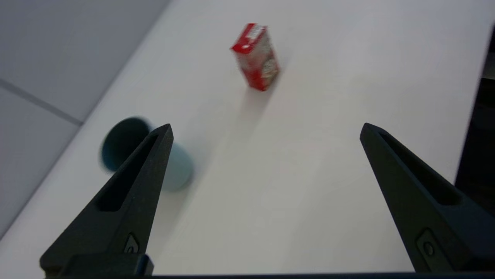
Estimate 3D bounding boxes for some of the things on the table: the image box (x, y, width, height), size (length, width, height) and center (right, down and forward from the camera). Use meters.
red small box: [231, 23, 48, 68]; [0.052, 0.032, 0.084]; [0.016, -0.107, 0.351] m

